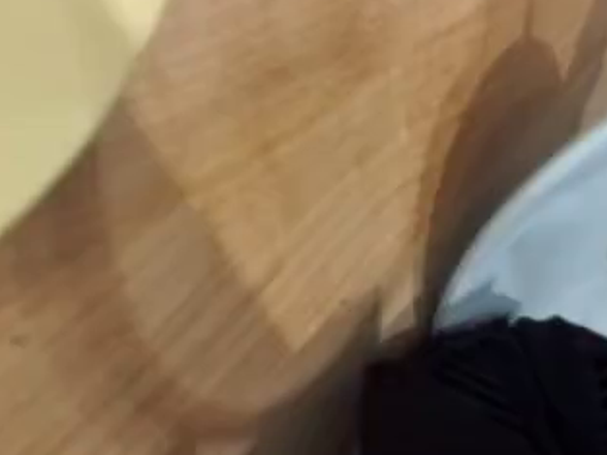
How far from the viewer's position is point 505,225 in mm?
179

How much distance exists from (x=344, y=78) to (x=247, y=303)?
4.3cm

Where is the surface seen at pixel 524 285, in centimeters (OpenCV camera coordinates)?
(6.1, 1.6, 19.0)

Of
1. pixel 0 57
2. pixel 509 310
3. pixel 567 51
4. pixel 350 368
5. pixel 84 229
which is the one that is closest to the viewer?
pixel 0 57

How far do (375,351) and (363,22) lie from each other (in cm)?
7.6

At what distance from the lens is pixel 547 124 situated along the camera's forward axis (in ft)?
0.752

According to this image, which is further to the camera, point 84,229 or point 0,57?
point 84,229

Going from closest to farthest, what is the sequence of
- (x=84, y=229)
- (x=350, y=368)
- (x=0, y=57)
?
(x=0, y=57)
(x=84, y=229)
(x=350, y=368)

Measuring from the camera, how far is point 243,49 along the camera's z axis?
4.08 inches

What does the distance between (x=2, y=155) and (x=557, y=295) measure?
0.166m

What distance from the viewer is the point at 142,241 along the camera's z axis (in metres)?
0.096

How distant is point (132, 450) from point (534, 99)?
161 millimetres

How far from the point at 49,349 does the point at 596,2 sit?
22.0cm

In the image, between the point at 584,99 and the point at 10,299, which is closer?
the point at 10,299

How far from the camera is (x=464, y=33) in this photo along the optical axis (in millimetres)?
162

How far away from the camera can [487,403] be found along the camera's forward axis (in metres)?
0.147

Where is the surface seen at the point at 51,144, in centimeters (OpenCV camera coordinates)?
(-2.5, -0.8, 7.1)

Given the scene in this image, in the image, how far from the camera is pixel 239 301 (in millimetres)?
116

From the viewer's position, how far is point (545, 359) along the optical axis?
160 millimetres

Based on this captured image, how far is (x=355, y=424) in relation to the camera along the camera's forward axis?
6.46 inches

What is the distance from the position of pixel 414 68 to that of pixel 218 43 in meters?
0.058

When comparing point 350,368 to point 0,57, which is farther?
point 350,368

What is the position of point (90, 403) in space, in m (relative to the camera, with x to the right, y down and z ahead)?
(-0.028, 0.024, 0.095)
